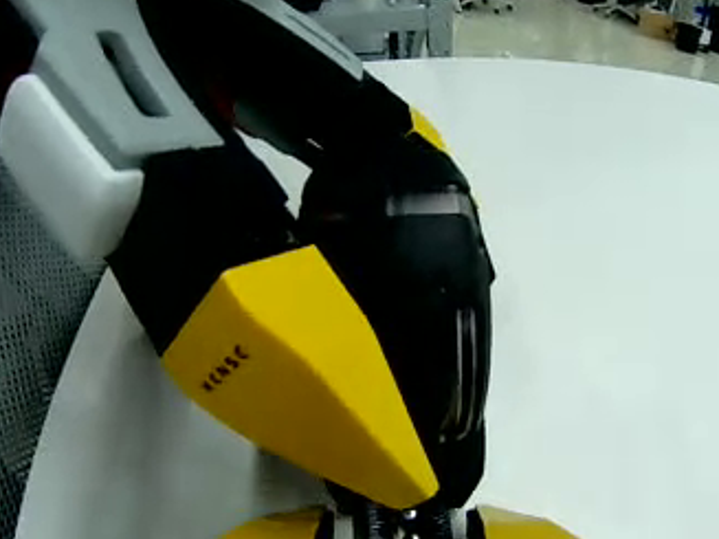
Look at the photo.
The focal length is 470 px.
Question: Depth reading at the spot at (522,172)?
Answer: 26.2 cm

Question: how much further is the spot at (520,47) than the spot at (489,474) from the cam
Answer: 264.6 cm

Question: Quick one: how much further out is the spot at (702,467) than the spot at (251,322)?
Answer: 5.9 cm

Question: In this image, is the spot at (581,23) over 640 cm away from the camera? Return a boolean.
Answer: false

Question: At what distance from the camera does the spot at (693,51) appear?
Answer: 306.9 cm

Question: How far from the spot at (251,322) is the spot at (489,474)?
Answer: 10.8 cm

